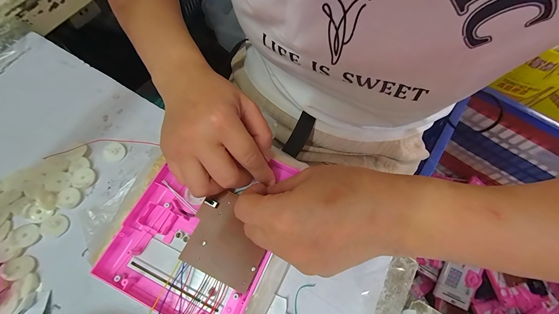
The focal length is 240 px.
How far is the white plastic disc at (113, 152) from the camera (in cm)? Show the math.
Endpoints: (102, 151), (126, 151)
Actual size ≈ 2.9 cm
Size in the image = 126 − 102 = 24 px
Distance = focal length × actual size / size in the image = 240 × 2.9 / 24 = 29.0 cm
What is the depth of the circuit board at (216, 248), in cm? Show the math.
Endpoints: (236, 194), (195, 268)
Actual size ≈ 7.8 cm
Size in the image = √((236 − 195)² + (268 − 194)²) = 85 px
Distance = focal length × actual size / size in the image = 240 × 7.8 / 85 = 22.0 cm
